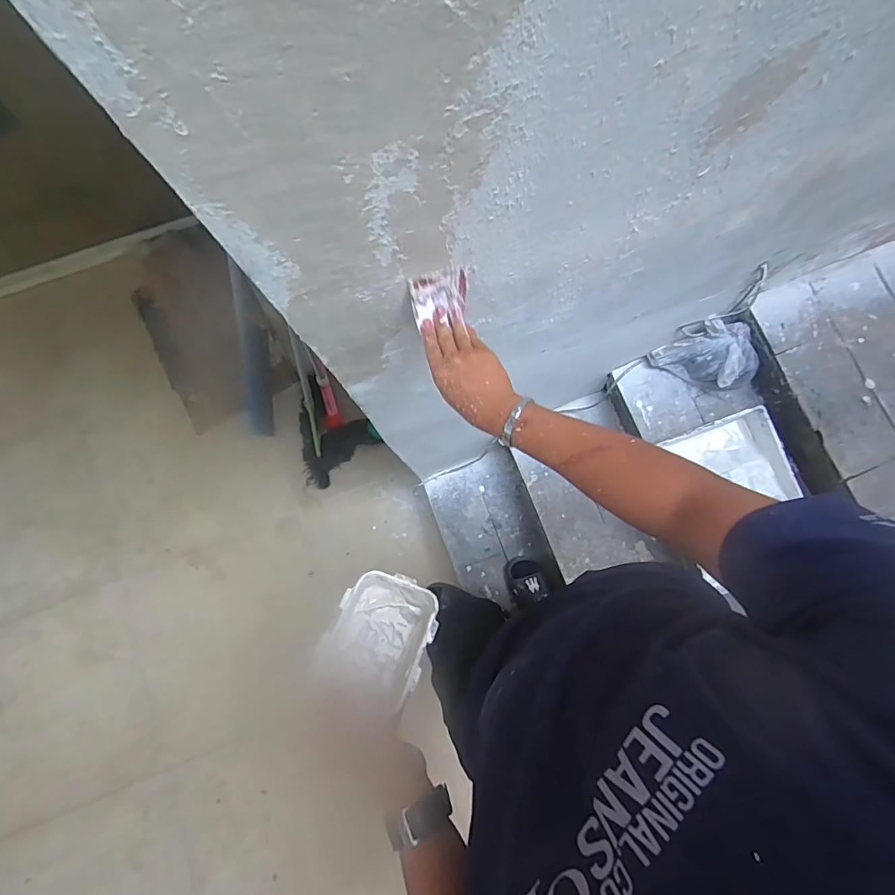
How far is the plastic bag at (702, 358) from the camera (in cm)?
112.9
